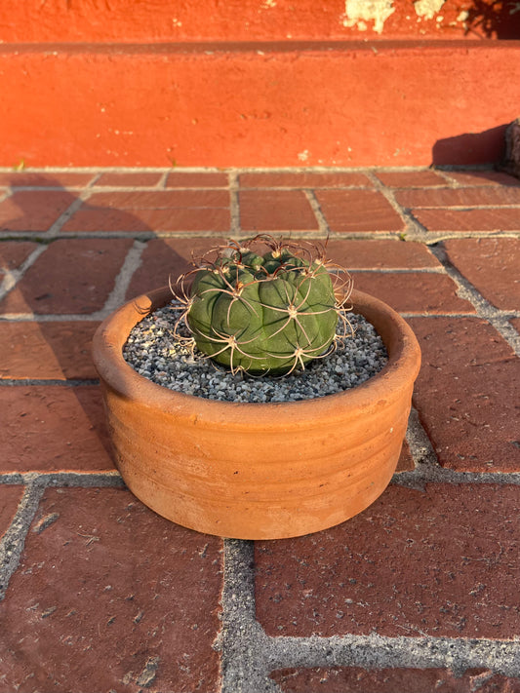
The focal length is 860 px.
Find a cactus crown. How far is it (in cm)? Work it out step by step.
Pixel: (264, 305)
Edges: (184, 305), (346, 301)
Span in pixels = sqrt((346 - 184)^2 + (305 - 301)^2) = 162 px
Actual span: about 10.5 cm
Distance from the camera = focal length * actual span / span in pixels = 860 * 10.5 / 162 = 55.7 cm
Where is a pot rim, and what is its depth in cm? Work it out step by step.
Pixel: (257, 412)
Edges: (96, 368), (418, 371)
Span in pixels = sqrt((418 - 96)^2 + (371 - 368)^2) = 322 px
Actual span: about 19.7 cm
Distance from the camera = focal length * actual span / span in pixels = 860 * 19.7 / 322 = 52.6 cm
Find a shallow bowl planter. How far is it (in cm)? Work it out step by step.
Pixel: (258, 440)
Edges: (111, 437), (401, 442)
Span in pixels = sqrt((401 - 111)^2 + (442 - 437)^2) = 290 px
Actual span: about 17.7 cm
Distance from the camera = focal length * actual span / span in pixels = 860 * 17.7 / 290 = 52.5 cm
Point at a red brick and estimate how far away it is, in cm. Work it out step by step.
Pixel: (148, 219)
Edges: (64, 225), (228, 219)
Span in pixels = sqrt((228 - 64)^2 + (225 - 219)^2) = 164 px
Actual span: about 19.3 cm
Distance from the camera = focal length * actual span / span in pixels = 860 * 19.3 / 164 = 101.2 cm
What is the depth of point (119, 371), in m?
0.537
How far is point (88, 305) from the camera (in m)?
0.819
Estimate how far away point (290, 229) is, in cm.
96.7
